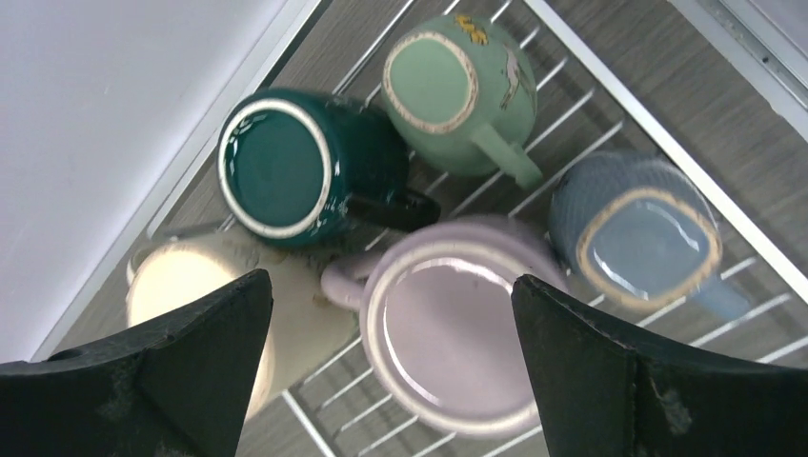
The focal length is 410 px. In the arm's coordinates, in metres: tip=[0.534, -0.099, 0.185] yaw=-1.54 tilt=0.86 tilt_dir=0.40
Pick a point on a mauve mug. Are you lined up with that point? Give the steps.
Mauve mug: at (430, 302)
Spot straight below the gripper: (423, 267)
Gap right in the image ≈ 0.002 m
Gap up in the image ≈ -0.016 m
Image right, in the arm's axes = (cos(yaw), sin(yaw)) = (cos(-1.54), sin(-1.54)) = (0.031, -1.000)
Image up, in the arm's axes = (-sin(yaw), cos(yaw)) = (1.000, 0.031)
Move = gap right × image right + gap up × image up = 0.002 × (0.031, -1.000) + (-0.016) × (1.000, 0.031) = (-0.016, -0.002) m
Target = tip + move = (0.534, -0.099) + (-0.016, -0.002) = (0.518, -0.101) m
Distance to move = √((-0.016)² + (-0.002)²) = 0.016 m
Lined up (within 0.02 m)? 0.016 < 0.02, so yes
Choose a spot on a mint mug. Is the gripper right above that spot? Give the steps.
Mint mug: at (458, 81)
Spot straight below the gripper: (423, 267)
Gap right in the image ≈ 0.010 m
Gap up in the image ≈ 0.084 m
Image right, in the arm's axes = (cos(yaw), sin(yaw)) = (cos(-1.54), sin(-1.54)) = (0.031, -1.000)
Image up, in the arm's axes = (-sin(yaw), cos(yaw)) = (1.000, 0.031)
Move = gap right × image right + gap up × image up = 0.010 × (0.031, -1.000) + 0.084 × (1.000, 0.031) = (0.084, -0.007) m
Target = tip + move = (0.534, -0.099) + (0.084, -0.007) = (0.618, -0.106) m
Distance to move = √(0.084² + (-0.007)²) = 0.084 m
Lined up (within 0.02 m)? 0.084 ≥ 0.02, so no
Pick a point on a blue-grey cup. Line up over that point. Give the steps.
Blue-grey cup: at (635, 237)
Spot straight below the gripper: (423, 267)
Gap right in the image ≈ 0.082 m
Gap up in the image ≈ 0.015 m
Image right, in the arm's axes = (cos(yaw), sin(yaw)) = (cos(-1.54), sin(-1.54)) = (0.031, -1.000)
Image up, in the arm's axes = (-sin(yaw), cos(yaw)) = (1.000, 0.031)
Move = gap right × image right + gap up × image up = 0.082 × (0.031, -1.000) + 0.015 × (1.000, 0.031) = (0.018, -0.082) m
Target = tip + move = (0.534, -0.099) + (0.018, -0.082) = (0.552, -0.181) m
Distance to move = √(0.018² + (-0.082)²) = 0.084 m
Lined up to begin with (within 0.02 m)? 0.084 ≥ 0.02, so no
